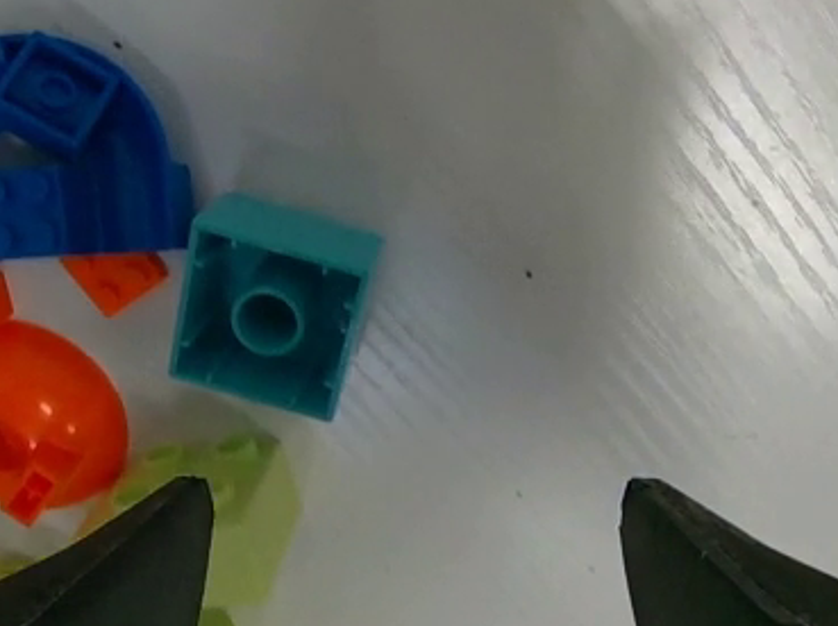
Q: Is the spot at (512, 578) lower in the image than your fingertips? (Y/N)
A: Y.
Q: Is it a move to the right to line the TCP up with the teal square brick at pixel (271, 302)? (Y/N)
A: N.
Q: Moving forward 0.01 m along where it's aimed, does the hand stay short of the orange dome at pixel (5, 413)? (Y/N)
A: Y.
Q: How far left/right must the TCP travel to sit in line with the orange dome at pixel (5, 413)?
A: Roughly 0.085 m left for the orange dome at pixel (5, 413).
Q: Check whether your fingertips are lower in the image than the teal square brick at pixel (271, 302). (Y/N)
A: Y.
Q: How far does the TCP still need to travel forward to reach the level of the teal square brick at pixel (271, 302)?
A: About 0.037 m.
